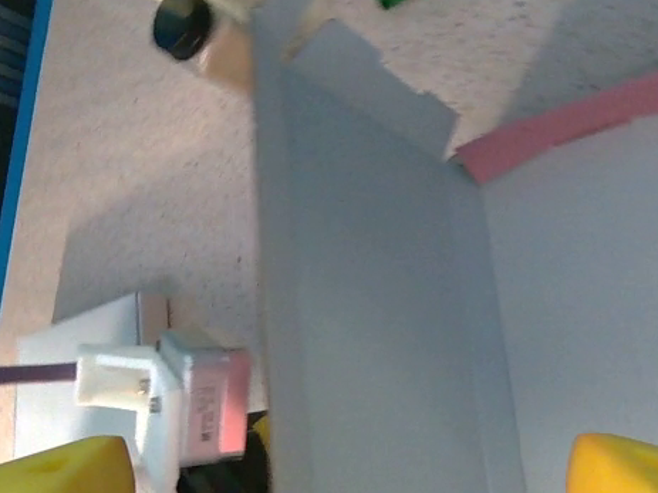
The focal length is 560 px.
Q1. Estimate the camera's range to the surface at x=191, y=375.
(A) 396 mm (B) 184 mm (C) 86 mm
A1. B

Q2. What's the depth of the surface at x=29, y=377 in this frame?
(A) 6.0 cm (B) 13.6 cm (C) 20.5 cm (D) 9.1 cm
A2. C

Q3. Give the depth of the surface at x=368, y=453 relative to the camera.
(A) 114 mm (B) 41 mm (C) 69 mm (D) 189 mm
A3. D

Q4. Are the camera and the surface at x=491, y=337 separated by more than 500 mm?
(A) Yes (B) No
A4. B

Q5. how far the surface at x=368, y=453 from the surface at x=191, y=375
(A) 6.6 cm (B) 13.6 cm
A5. A

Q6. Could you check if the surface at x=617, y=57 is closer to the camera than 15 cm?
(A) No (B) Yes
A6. A

